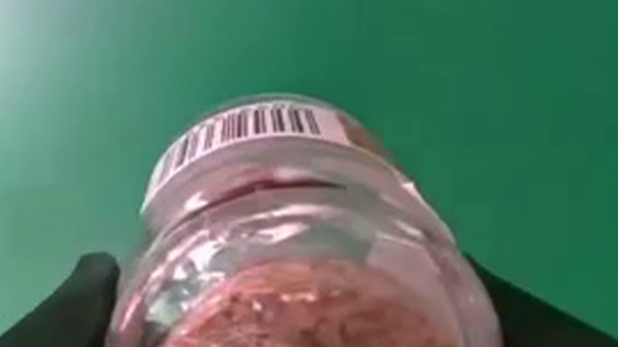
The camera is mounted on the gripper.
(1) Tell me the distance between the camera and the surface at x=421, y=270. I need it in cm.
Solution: 7.5
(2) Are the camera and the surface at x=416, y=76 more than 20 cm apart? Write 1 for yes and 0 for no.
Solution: 0
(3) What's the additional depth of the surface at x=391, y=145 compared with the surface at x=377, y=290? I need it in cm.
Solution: 9.5
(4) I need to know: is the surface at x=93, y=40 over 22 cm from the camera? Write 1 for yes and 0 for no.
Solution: 0
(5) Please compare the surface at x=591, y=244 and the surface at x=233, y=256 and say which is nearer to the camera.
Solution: surface at x=233, y=256
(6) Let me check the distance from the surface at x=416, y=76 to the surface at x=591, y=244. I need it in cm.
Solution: 5.8
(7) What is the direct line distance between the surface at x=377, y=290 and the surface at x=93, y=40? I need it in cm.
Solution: 10.0
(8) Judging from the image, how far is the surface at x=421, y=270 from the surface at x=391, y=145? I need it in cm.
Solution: 9.2
